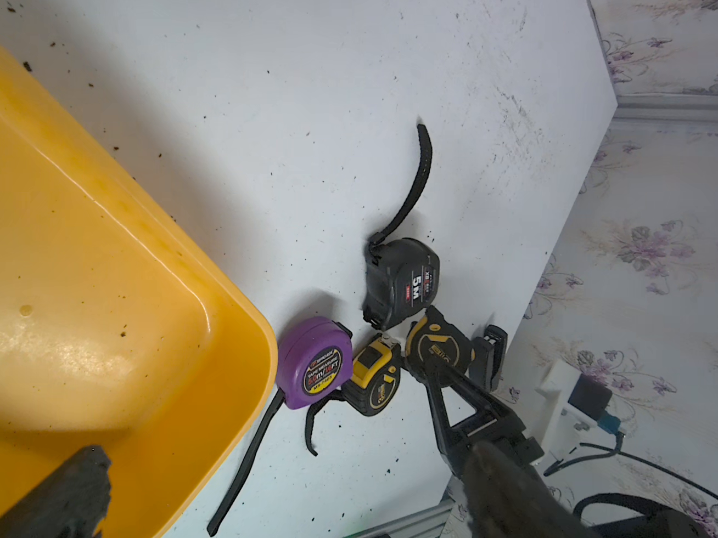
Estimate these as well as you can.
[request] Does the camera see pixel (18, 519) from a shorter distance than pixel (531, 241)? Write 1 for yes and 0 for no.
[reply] 1
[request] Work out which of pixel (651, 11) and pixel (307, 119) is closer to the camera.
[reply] Pixel (307, 119)
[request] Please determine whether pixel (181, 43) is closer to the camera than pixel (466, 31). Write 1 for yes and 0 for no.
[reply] 1
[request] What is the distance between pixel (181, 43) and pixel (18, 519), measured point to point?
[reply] Approximately 0.207m
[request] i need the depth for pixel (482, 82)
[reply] Approximately 0.397m
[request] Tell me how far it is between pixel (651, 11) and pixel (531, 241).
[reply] Approximately 0.308m
